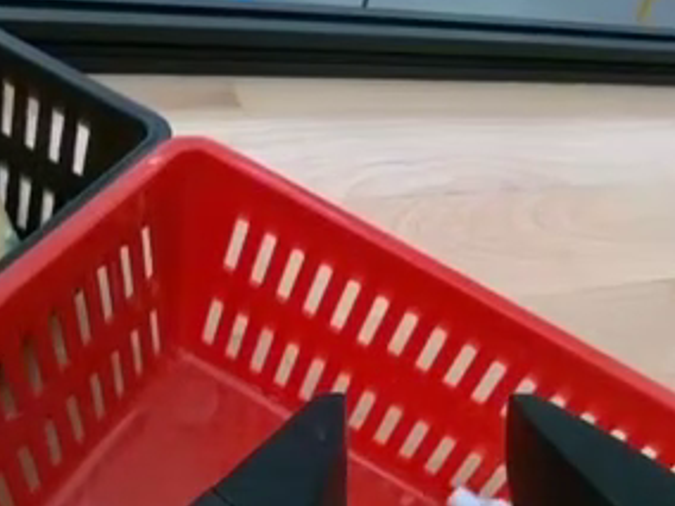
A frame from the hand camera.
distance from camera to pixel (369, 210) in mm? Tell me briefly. Its depth is about 253 millimetres.
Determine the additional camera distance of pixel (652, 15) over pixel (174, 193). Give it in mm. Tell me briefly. Around 2452 millimetres deeper.
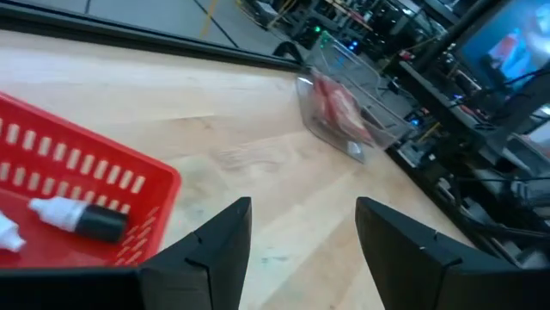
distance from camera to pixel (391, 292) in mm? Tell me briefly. Its depth is about 80 millimetres.
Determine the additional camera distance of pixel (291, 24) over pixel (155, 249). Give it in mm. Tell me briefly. Around 4623 millimetres deeper.
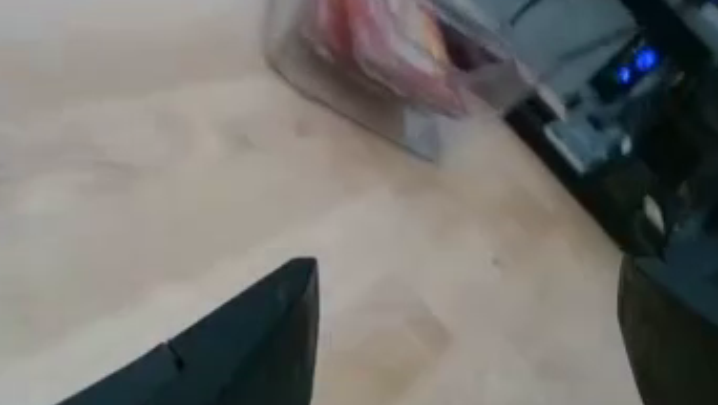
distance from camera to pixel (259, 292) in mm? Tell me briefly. Its depth is about 93 millimetres.
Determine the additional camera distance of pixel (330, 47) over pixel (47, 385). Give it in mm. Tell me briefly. Around 205 millimetres deeper.
